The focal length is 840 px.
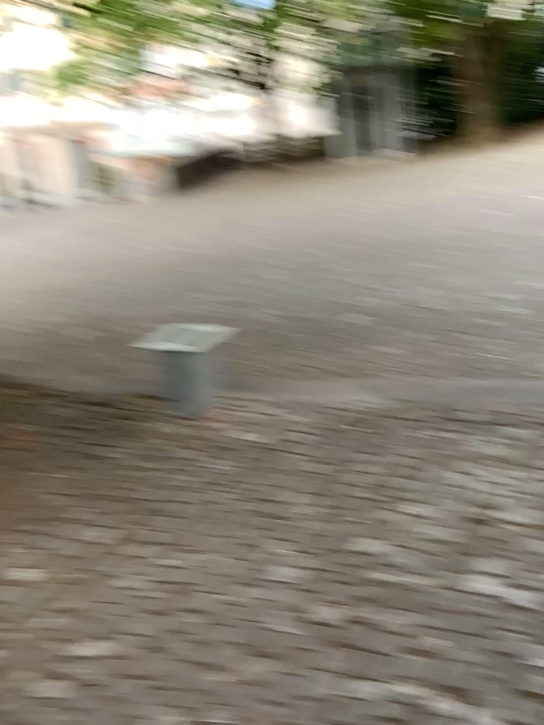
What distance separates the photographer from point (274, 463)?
11.9 feet

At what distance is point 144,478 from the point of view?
3635mm

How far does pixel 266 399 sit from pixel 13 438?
1.28 m

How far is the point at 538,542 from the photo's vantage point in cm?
270

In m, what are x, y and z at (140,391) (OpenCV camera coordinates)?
(-0.73, 0.16, 4.66)

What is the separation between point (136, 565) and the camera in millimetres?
2927

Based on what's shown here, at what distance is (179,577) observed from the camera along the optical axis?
2806 millimetres

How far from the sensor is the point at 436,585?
2.54m

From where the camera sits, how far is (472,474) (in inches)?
128

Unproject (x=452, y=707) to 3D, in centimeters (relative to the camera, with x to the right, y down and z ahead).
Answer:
(44, 84, 203)

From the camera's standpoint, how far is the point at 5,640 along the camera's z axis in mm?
2582

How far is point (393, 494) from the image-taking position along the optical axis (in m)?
3.17

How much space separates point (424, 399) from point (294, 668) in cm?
205

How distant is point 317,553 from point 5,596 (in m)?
1.05

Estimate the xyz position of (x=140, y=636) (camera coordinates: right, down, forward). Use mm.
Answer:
(-390, 813, 2505)
